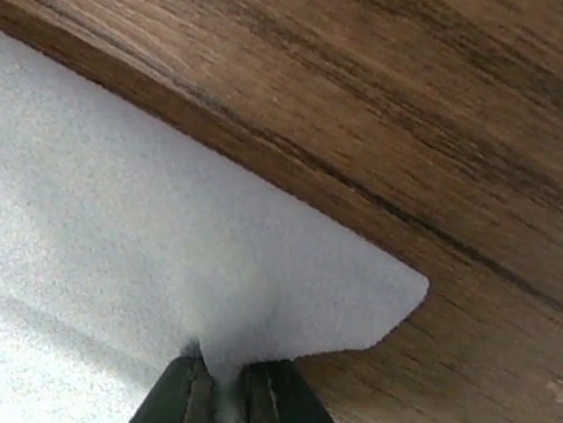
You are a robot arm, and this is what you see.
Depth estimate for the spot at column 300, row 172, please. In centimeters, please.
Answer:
Looks like 8.3 cm.
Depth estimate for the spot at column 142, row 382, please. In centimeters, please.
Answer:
Estimated at 9.8 cm.
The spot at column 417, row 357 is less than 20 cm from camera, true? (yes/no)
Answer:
yes
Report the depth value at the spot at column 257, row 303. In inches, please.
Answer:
Around 3.5 in.
